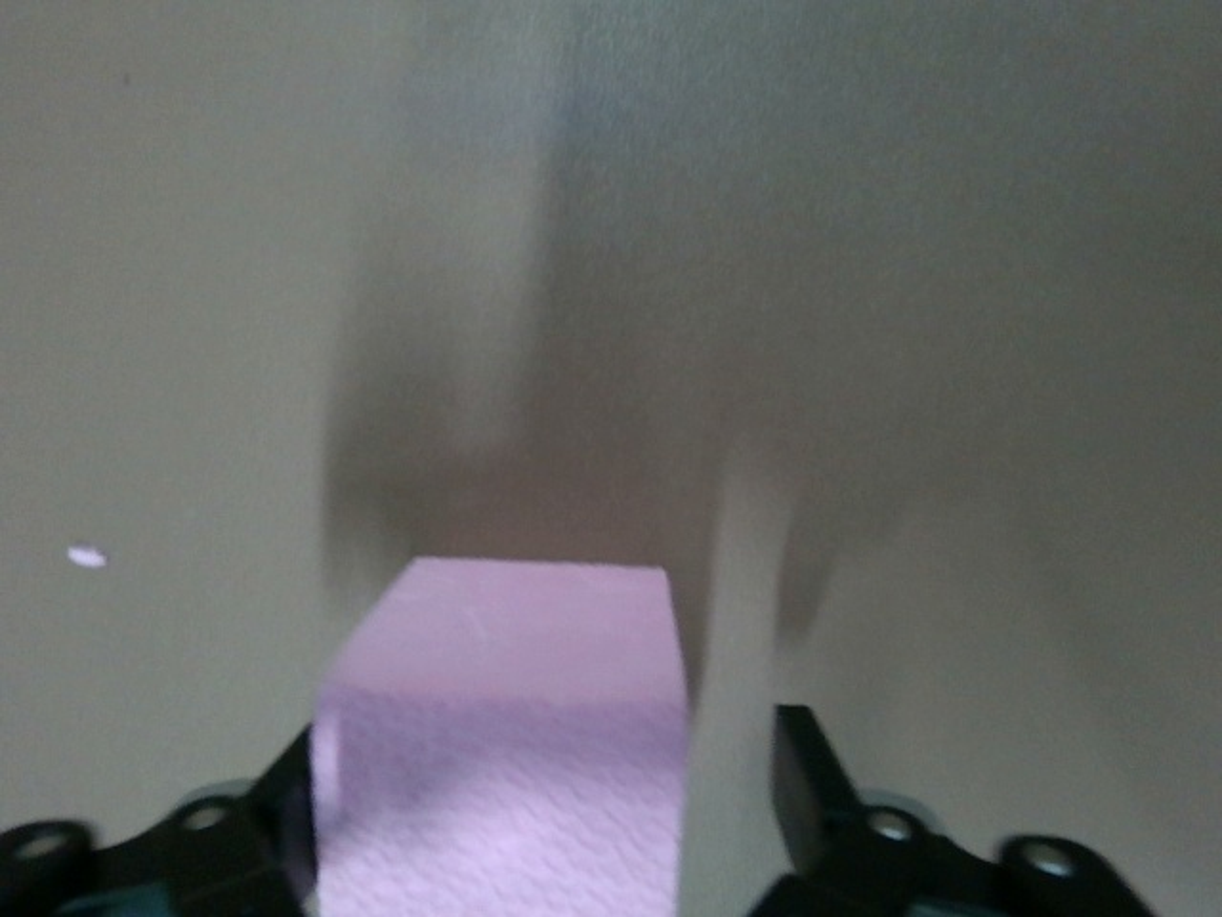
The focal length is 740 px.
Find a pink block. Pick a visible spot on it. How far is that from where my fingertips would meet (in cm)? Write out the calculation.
Where the fingertips would meet: pixel (570, 746), depth ≈ 16.4 cm
Pink block: pixel (503, 715), depth ≈ 11.5 cm
Forward = object depth − fingertip depth = 11.5 − 16.4 = -4.9 cm
Right of the fingertips ≈ -0.7 cm
Down from the fingertips ≈ -2.3 cm
Straight-line distance = √(forward² + right² + down²) = √((-4.9)² + (-0.7)² + (-2.3)²) = 5.5 cm
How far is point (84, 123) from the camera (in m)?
0.162
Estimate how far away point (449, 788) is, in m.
0.117
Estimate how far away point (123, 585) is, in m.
0.183
